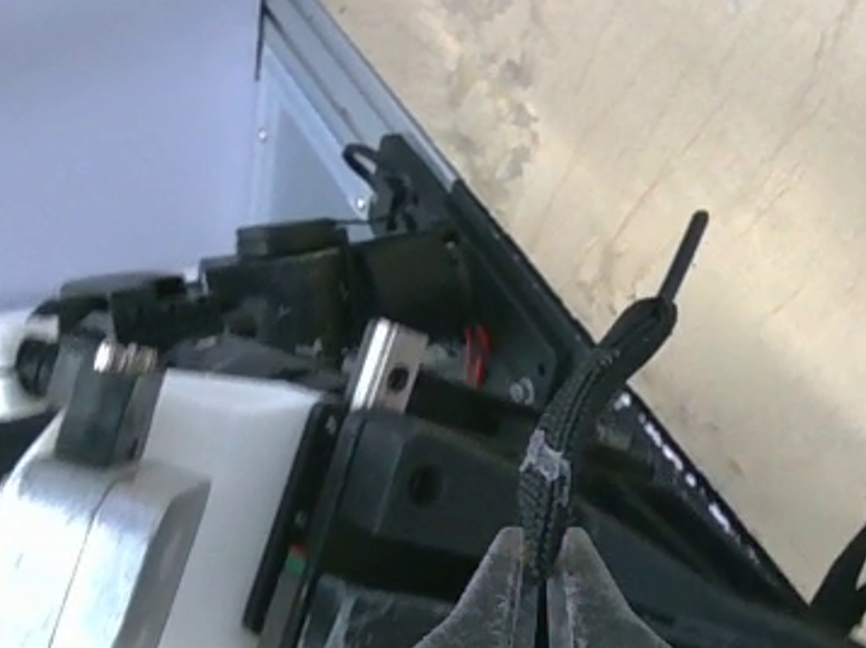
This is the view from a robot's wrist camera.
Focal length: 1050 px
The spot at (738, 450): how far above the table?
0.000 m
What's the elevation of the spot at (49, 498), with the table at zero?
0.269 m
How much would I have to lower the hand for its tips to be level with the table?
0.213 m
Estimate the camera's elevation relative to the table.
0.285 m
